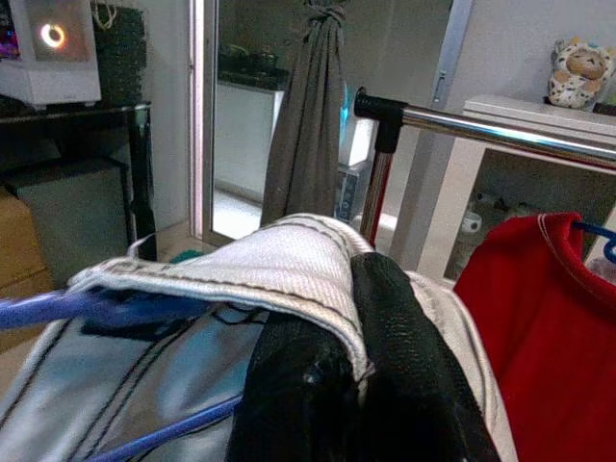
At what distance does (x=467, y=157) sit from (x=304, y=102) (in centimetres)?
54.7

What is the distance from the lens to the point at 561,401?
1.201 feet

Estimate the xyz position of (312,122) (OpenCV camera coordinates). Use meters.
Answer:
(0.014, -0.305, 1.130)

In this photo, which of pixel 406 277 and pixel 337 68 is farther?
pixel 337 68

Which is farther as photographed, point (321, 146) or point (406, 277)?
point (321, 146)

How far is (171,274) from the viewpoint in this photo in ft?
0.239

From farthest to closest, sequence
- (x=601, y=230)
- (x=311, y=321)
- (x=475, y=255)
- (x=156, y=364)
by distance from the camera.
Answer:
(x=475, y=255) > (x=601, y=230) > (x=156, y=364) > (x=311, y=321)

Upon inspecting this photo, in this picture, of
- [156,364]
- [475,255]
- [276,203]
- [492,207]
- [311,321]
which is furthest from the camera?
[276,203]

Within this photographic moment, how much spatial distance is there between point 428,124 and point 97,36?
1.084 m

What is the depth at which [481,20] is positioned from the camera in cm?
97.5

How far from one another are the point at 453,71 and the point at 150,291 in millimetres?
1154

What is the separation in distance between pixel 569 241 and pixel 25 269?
4.082ft

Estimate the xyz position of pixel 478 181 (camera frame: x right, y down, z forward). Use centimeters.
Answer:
(36.0, -9.5, 80.6)

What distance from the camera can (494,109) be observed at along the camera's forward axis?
71.7cm

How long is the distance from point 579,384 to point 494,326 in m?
0.111

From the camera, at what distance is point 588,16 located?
34.59 inches

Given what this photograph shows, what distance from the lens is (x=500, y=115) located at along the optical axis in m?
0.713

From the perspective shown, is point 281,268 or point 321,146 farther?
point 321,146

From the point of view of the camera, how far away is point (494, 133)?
33.2cm

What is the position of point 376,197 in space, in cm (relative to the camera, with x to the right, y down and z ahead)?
(7.6, -3.2, 42.5)

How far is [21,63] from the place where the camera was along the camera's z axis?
3.046 feet

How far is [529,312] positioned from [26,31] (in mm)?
1171

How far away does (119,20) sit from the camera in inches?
44.06
